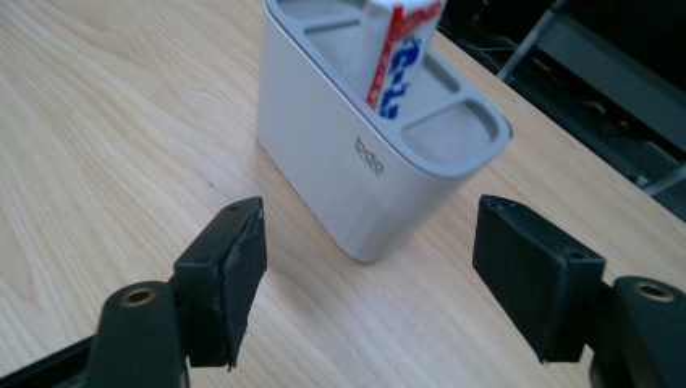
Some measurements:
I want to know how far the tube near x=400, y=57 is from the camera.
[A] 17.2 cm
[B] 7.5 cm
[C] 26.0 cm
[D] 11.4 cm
A
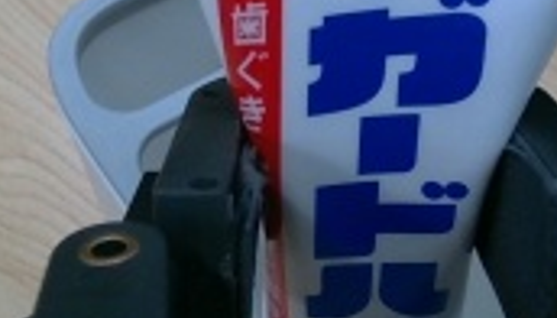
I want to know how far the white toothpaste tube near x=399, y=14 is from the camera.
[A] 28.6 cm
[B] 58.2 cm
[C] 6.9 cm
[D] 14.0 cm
C
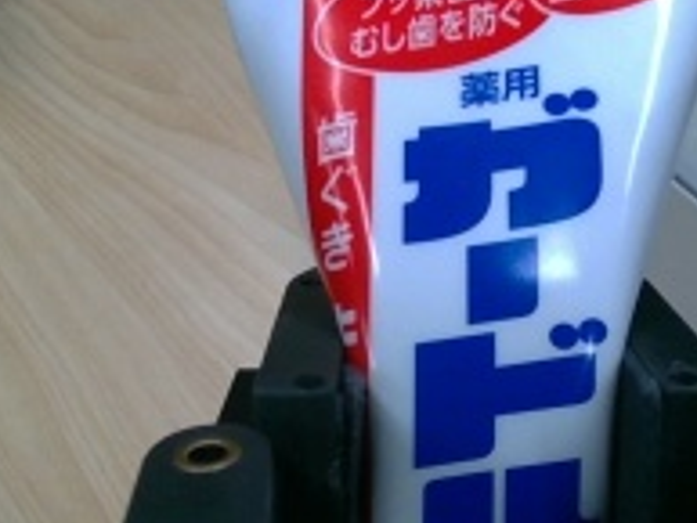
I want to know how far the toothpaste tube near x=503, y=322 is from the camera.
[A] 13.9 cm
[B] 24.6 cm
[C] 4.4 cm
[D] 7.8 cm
D
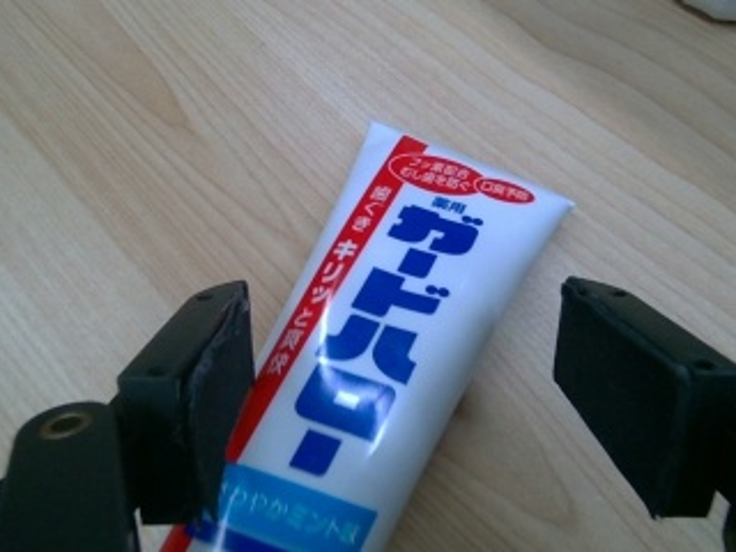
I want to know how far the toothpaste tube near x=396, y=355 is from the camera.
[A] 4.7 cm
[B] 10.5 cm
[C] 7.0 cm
B
